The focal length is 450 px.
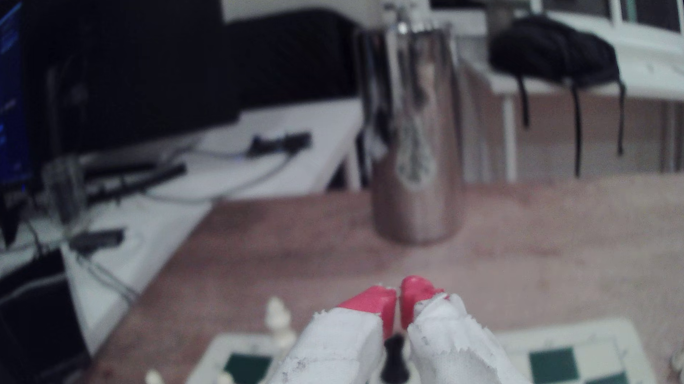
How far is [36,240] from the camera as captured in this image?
0.59 metres

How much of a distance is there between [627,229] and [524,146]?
1487mm

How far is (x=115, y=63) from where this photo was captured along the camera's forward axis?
2.163 feet

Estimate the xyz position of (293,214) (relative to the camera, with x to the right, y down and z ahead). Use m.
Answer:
(-0.061, 0.028, 0.560)

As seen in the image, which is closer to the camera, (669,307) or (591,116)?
(669,307)

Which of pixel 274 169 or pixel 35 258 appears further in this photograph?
pixel 274 169

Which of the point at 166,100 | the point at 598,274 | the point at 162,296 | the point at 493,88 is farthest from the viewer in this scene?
the point at 493,88

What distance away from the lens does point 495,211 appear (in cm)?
49.6

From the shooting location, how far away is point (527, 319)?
0.31m

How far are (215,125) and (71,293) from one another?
373 millimetres

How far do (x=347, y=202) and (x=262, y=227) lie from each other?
0.12 metres

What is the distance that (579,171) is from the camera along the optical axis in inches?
48.40

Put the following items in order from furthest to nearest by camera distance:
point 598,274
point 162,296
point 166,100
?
point 166,100 > point 162,296 > point 598,274

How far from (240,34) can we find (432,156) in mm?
1495

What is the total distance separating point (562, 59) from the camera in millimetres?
1125

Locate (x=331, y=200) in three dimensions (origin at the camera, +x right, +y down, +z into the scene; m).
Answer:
(-0.013, 0.011, 0.584)

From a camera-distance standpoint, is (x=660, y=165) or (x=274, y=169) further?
(x=660, y=165)

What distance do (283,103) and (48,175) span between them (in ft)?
4.06

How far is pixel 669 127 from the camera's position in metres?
1.56

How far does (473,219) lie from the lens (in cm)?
48.7

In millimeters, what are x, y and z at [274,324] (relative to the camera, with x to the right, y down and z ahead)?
(-44, 85, 273)

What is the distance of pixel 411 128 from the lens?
1.354ft

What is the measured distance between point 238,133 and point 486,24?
106.2cm
